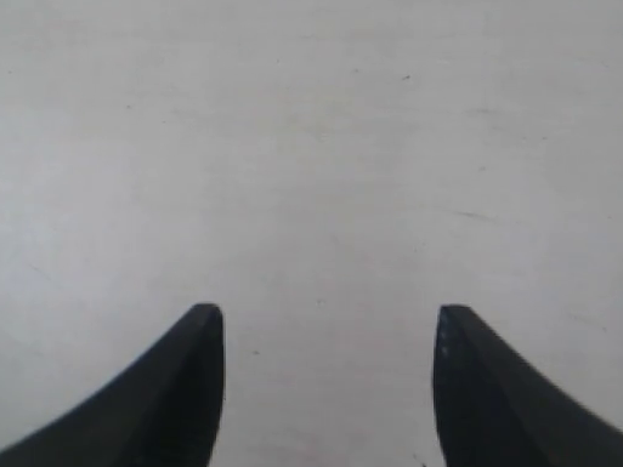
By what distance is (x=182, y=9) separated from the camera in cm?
27.1

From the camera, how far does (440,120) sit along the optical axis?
241mm

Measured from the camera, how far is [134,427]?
0.251 feet

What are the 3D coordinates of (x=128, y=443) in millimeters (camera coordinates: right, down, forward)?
(-21, 24, 73)

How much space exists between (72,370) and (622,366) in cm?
22.2

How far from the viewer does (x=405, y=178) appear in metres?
0.24

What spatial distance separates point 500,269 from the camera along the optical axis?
0.23m

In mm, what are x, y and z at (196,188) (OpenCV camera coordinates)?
(-50, -20, 263)

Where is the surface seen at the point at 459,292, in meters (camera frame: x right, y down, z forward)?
(0.058, 0.023, 0.235)

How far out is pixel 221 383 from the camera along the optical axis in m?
0.12

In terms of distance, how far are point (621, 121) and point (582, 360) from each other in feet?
0.30

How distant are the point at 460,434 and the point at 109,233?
205 mm

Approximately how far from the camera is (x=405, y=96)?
0.804 ft

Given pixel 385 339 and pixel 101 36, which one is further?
pixel 101 36

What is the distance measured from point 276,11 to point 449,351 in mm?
198

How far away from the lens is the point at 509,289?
231 millimetres

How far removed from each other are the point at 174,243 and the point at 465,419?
0.610 feet

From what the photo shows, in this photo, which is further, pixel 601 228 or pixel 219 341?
pixel 601 228

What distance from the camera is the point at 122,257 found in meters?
0.27

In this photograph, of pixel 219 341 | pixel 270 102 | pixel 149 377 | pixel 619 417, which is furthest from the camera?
pixel 270 102

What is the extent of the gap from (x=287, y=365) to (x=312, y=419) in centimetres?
2.3

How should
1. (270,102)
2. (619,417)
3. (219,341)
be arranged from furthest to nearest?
(270,102) > (619,417) > (219,341)

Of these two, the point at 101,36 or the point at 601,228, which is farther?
the point at 101,36
